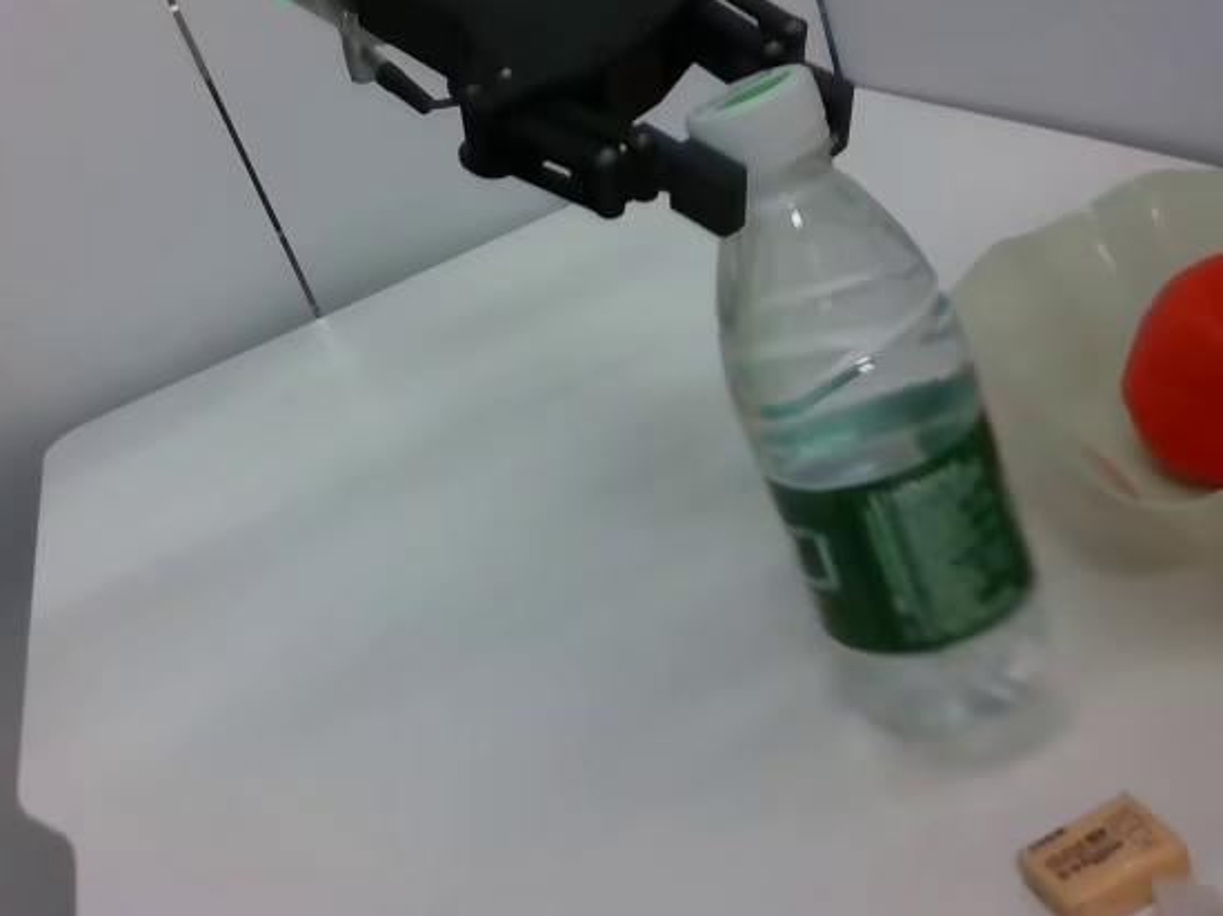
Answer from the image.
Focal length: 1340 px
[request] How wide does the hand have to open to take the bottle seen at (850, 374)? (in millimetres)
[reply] 57 millimetres
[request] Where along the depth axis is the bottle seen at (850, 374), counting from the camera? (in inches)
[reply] 12.9 inches
